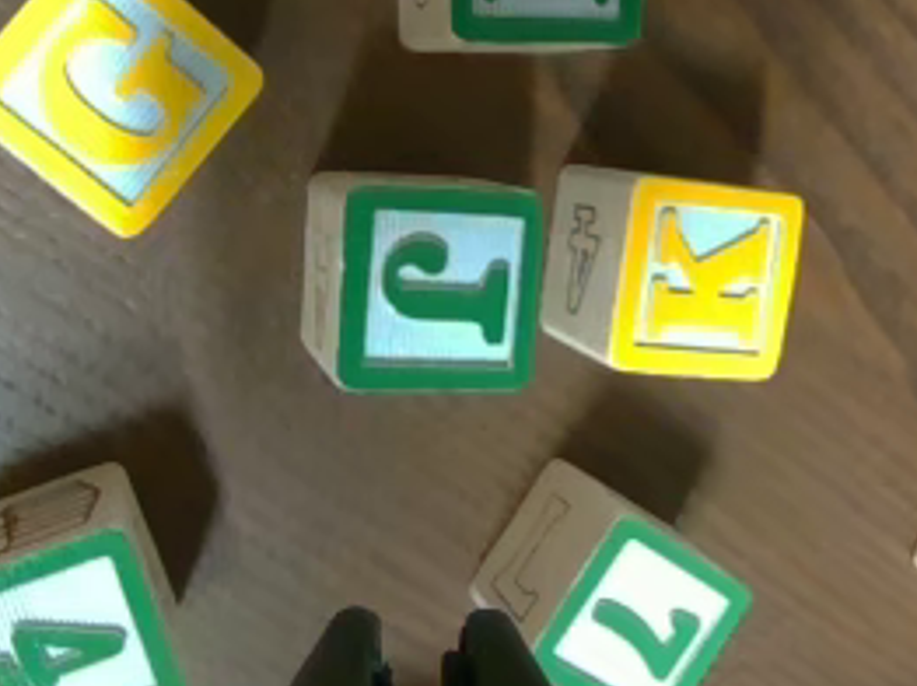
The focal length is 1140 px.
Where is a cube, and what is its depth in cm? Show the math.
Location: (670, 278)
Edges: (658, 371), (683, 180)
Size in pixels = √((683 − 658)² + (371 − 180)²) = 193 px
Actual size ≈ 3.0 cm
Distance = focal length × actual size / size in pixels = 1140 × 3.0 / 193 = 17.7 cm
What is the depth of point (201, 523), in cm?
19.2
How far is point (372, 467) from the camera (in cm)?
19.8
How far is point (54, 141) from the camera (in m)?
0.149
